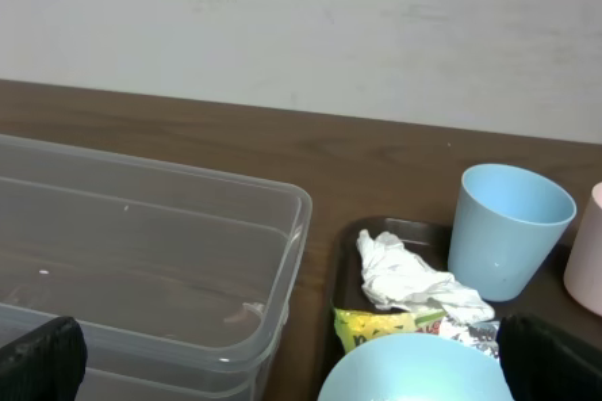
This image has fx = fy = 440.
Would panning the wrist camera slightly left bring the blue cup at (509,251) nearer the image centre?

No.

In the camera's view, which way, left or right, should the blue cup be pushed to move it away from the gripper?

Right.

